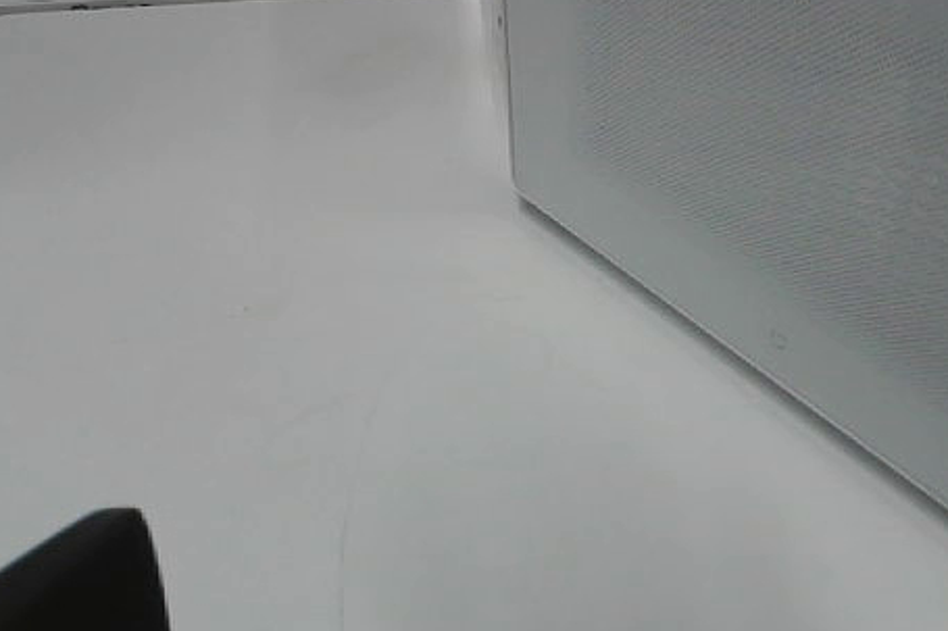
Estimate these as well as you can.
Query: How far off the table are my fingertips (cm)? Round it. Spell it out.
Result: twenty-five centimetres
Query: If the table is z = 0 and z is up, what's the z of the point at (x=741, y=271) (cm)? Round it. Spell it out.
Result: seven centimetres
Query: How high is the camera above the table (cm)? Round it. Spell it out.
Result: thirty-seven centimetres
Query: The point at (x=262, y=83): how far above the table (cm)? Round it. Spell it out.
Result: zero centimetres
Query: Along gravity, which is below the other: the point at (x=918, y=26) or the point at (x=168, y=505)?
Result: the point at (x=168, y=505)
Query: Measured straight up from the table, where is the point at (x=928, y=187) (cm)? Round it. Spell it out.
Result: sixteen centimetres
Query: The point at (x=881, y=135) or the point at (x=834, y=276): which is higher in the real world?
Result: the point at (x=881, y=135)
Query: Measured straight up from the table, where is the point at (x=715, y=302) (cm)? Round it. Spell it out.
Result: five centimetres
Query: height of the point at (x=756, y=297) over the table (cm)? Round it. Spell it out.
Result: seven centimetres
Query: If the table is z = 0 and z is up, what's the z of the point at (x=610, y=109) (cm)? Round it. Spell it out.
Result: ten centimetres
